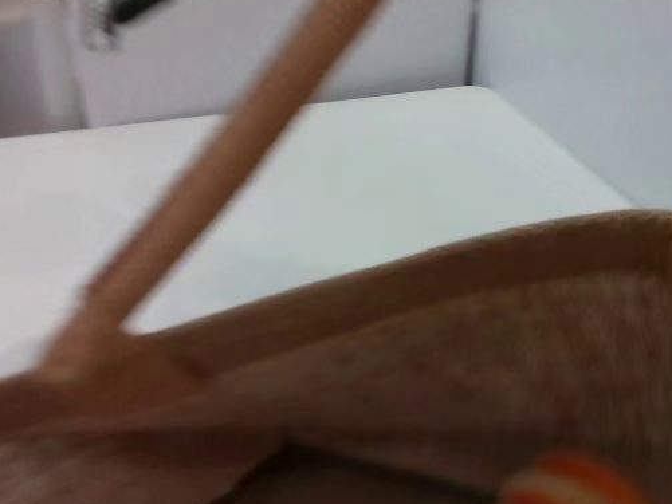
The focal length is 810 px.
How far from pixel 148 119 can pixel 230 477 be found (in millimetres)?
499

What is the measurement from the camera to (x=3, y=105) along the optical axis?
29.88 inches

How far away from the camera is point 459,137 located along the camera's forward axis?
722 millimetres

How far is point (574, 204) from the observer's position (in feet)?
1.988

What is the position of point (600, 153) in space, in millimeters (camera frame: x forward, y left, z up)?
(644, -209, 78)

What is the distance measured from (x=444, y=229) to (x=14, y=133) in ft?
1.418

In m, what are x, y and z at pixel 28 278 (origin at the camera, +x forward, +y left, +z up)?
(0.536, 0.200, -0.017)

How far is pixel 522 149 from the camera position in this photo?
2.282ft

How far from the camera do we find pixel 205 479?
346 mm

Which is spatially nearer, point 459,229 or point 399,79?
point 459,229

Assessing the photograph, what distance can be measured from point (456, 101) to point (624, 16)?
8.86 inches

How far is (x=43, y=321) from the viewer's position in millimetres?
493

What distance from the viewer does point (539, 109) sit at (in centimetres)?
73.1

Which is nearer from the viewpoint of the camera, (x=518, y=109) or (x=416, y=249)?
(x=416, y=249)

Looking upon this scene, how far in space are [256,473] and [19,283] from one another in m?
0.253

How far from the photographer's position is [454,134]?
2.391 feet

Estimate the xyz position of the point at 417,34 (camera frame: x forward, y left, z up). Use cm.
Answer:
(80.5, -8.1, 21.5)

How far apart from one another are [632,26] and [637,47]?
17mm

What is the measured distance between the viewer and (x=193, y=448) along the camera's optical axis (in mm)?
346

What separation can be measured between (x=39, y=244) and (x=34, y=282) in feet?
0.165

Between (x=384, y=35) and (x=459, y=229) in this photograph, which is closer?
(x=459, y=229)
